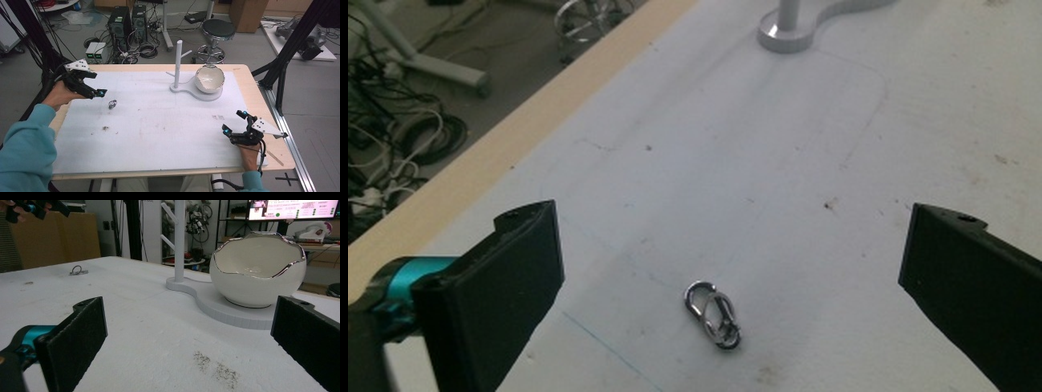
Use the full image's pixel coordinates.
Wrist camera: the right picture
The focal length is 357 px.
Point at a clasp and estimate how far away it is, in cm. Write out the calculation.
Location: (713, 316)
Endpoints: (692, 283), (738, 344)
Size in the image = √((738 - 692)² + (344 - 283)²) = 76 px
Physical size ≈ 4.9 cm
Depth = focal length × physical size / size in the image = 357 × 4.9 / 76 = 23.0 cm
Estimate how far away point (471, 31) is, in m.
1.553
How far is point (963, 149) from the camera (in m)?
0.289
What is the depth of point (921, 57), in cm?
35.0
